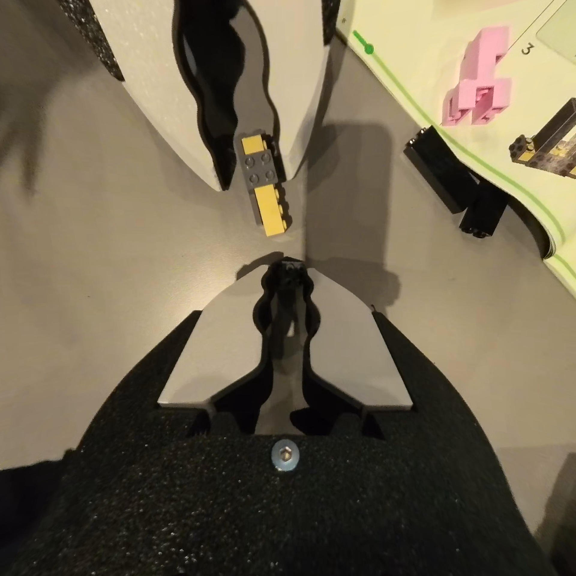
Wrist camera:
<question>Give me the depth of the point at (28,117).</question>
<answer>130 mm.</answer>
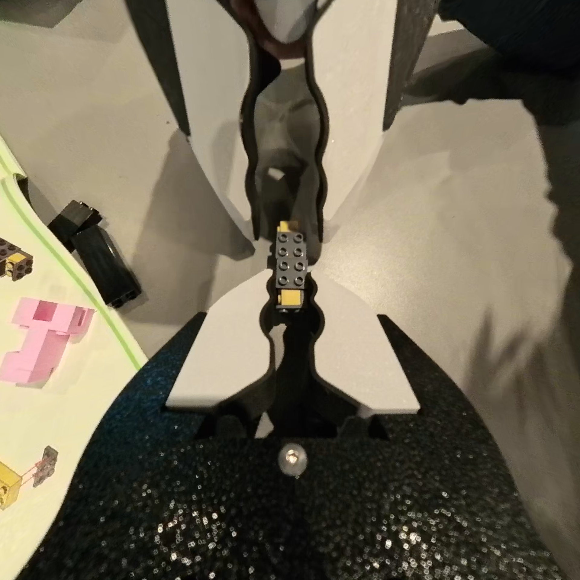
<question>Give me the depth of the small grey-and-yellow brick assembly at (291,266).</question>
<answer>127 mm.</answer>
